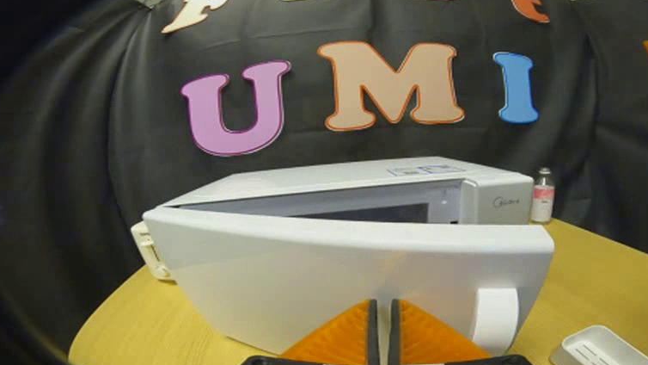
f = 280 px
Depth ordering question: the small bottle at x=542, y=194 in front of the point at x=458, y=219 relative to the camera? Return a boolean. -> false
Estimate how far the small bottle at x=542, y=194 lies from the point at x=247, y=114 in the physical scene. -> 782 millimetres
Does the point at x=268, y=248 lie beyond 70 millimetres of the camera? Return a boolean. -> true
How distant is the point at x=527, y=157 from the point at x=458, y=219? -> 530 millimetres
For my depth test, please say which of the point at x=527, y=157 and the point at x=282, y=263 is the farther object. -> the point at x=527, y=157
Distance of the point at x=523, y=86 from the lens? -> 566 millimetres
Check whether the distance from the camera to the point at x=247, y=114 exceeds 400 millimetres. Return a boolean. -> true
